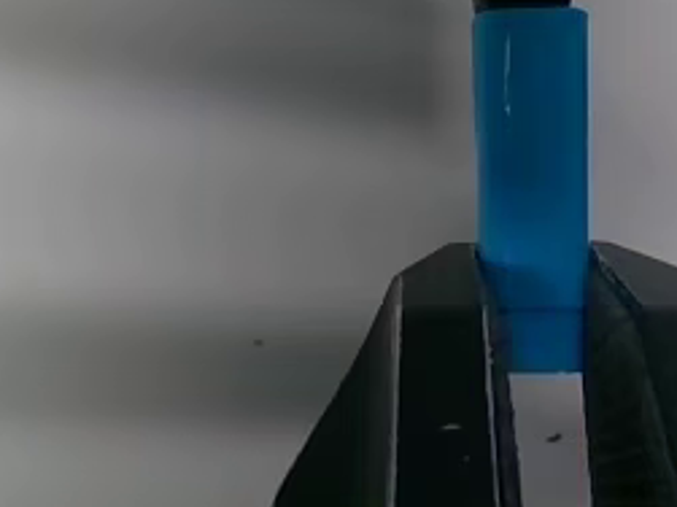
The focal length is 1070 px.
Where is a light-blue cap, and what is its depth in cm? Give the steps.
Location: (532, 165)
Opposite edges: (529, 9), (533, 371)
Size in the image = √((533 − 529)² + (371 − 9)²) = 362 px
Physical size ≈ 3.2 cm
Depth = focal length × physical size / size in the image = 1070 × 3.2 / 362 = 9.5 cm
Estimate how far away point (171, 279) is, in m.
0.141
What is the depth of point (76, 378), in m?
0.133
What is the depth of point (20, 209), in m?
0.135
